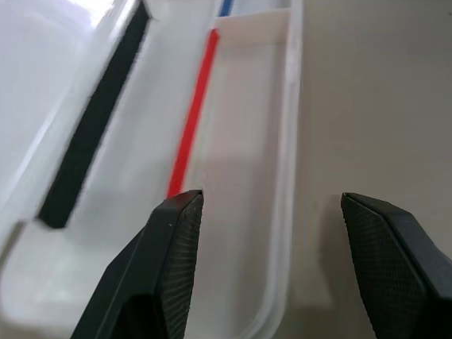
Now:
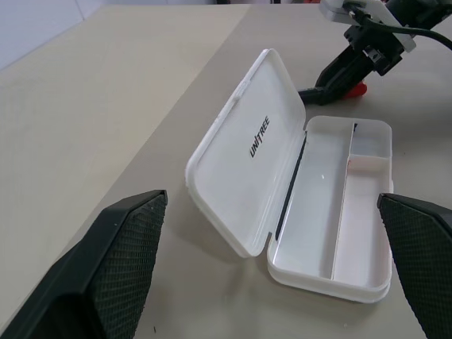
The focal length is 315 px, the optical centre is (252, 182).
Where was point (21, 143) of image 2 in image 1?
out of view
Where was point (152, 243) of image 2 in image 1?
on the gripper
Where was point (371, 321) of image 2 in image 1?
out of view
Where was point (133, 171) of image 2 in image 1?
out of view
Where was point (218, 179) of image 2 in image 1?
out of view
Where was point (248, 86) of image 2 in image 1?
out of view
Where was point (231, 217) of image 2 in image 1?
out of view
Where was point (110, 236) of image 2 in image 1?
on the gripper
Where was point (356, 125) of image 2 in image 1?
out of view
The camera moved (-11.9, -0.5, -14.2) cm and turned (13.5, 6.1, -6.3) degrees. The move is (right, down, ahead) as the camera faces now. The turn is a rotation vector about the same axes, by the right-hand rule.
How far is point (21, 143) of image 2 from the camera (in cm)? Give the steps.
In image 1: out of view, so can't triangulate
Depth by eye ≈ 37.6 cm
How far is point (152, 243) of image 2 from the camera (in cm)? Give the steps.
In image 1: it moves with the camera, so can't triangulate
Depth by eye ≈ 8.9 cm
